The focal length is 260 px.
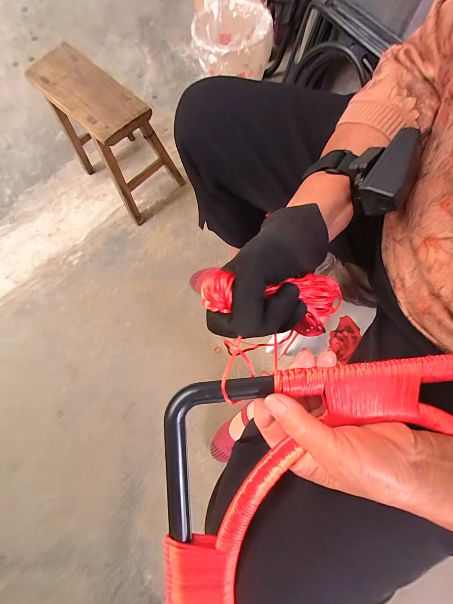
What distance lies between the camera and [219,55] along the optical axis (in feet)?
2.207

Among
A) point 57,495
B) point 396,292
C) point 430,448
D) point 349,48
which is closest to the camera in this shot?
point 430,448

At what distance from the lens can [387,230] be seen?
0.285 meters

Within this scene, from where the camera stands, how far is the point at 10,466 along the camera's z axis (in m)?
0.675

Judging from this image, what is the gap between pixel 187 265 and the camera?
31.76 inches

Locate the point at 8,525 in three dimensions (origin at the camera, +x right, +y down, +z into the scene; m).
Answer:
(-0.533, 0.549, 0.639)

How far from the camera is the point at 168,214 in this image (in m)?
0.840

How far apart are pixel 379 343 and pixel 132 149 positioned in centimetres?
101.2

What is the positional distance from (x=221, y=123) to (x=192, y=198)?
0.521 meters

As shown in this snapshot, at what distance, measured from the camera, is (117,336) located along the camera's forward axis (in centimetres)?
76.2

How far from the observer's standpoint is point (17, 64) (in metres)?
0.996

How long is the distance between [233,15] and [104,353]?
39.36 inches

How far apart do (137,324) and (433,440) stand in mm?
714

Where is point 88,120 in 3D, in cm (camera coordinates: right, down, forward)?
(-31.4, -41.3, 59.3)

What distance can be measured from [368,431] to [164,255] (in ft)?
2.385

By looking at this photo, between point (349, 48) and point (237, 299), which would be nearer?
point (237, 299)

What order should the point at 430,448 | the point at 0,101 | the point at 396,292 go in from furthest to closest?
the point at 0,101 → the point at 396,292 → the point at 430,448

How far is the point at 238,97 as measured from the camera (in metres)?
0.349

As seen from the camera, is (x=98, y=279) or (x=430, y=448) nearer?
(x=430, y=448)

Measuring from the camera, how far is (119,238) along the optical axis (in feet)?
2.668

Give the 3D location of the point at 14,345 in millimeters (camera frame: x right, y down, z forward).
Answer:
(-610, 127, 752)

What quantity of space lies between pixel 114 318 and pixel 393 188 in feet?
2.461

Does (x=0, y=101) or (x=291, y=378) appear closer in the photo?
(x=291, y=378)
